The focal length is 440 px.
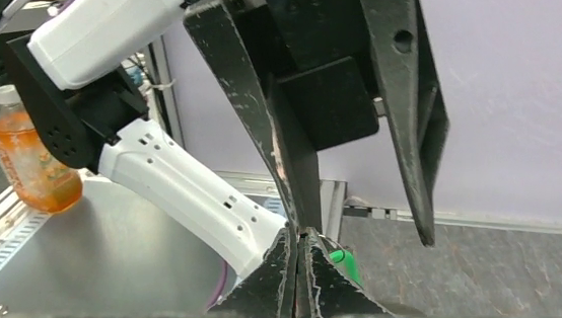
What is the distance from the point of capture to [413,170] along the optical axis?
16.9cm

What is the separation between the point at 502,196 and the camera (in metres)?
0.711

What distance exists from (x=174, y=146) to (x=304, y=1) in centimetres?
29.6

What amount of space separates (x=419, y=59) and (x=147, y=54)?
56.8 cm

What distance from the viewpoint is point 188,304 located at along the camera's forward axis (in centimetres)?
56.1

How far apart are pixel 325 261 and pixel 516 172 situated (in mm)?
679

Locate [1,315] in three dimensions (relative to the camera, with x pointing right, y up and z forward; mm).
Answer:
(-352, -198, 556)

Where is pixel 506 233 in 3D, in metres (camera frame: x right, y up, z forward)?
(0.343, -0.113, 0.640)

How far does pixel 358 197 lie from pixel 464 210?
18.2cm

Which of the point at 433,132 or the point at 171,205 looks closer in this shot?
the point at 433,132

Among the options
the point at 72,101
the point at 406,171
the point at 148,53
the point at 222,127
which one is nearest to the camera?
the point at 406,171

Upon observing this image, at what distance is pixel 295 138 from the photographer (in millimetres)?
214

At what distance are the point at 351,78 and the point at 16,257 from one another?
0.628 meters

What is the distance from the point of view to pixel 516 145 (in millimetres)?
657

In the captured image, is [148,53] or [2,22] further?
[148,53]

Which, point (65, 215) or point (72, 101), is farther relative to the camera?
point (65, 215)

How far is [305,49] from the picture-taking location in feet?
0.671

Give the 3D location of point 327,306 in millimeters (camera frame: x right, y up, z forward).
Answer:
(9, -28, 81)

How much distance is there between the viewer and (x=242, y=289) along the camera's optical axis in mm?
94

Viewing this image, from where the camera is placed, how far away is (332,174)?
29.91 inches

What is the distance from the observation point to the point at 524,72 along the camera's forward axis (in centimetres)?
59.7

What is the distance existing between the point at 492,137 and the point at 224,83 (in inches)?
22.87

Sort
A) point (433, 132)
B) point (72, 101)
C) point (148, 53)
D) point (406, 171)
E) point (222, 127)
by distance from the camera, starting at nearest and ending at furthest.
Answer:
point (406, 171)
point (433, 132)
point (72, 101)
point (148, 53)
point (222, 127)
